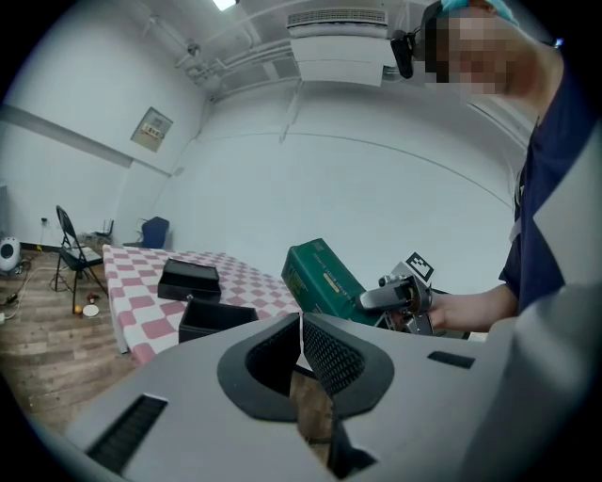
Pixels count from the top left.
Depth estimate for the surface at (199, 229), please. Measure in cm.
143.9 cm
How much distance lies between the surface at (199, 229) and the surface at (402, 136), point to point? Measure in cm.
230.0 cm
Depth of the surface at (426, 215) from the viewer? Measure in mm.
867 mm
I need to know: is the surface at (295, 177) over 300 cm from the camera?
Nope
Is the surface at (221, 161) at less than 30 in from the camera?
Nope
